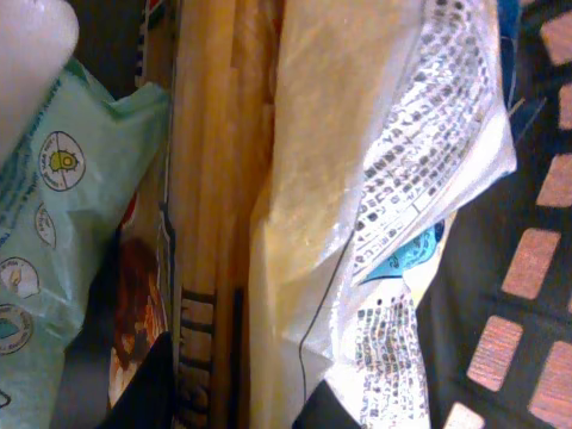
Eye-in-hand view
How far is the pale green wipes pack at pixel 28,252 laterally from where the fingertips are (millimetres)? No need to be exact.
52 mm to the left
How much more forward travel do the fingers need to be level with the pale green wipes pack at pixel 28,252 (millimetres)? No need to be exact.
About 14 mm
How far above or below the gripper's pointing line is the pale green wipes pack at pixel 28,252 in the wrist camera image (millimetres)? No need to be exact.
20 mm up
